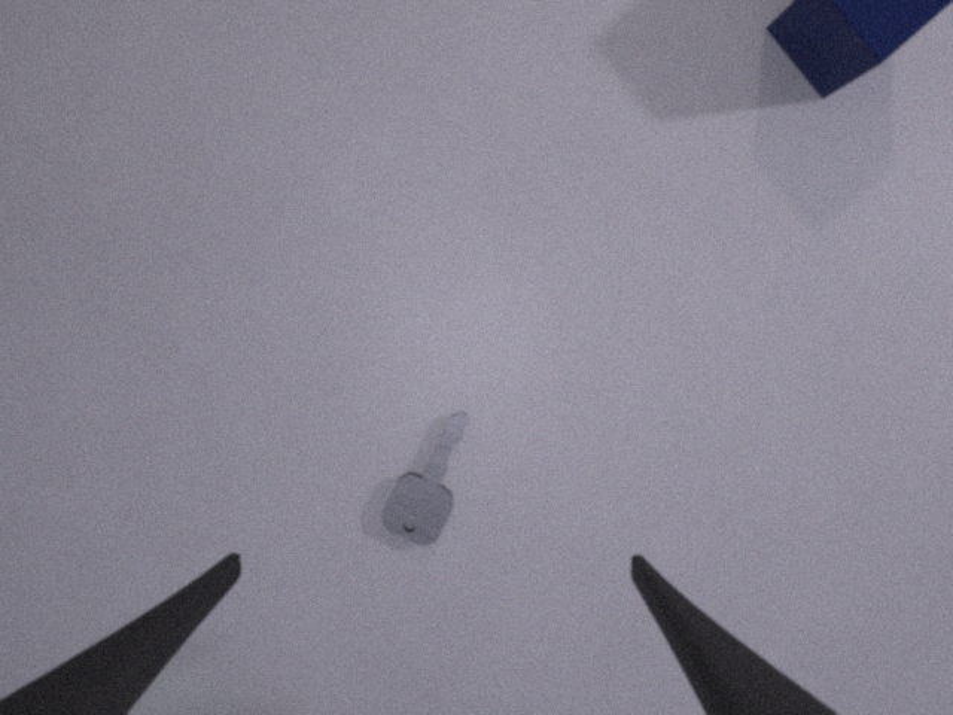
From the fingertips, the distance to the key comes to 0.052 m.
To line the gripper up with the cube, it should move 0.118 m to the right and 0.143 m up.
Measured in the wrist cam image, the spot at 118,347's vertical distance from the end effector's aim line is 0.051 m up.
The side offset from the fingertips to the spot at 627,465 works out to 0.063 m to the right.
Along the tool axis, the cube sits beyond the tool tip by 0.035 m.
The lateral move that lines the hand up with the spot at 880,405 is 0.150 m to the right.
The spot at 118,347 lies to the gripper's left.
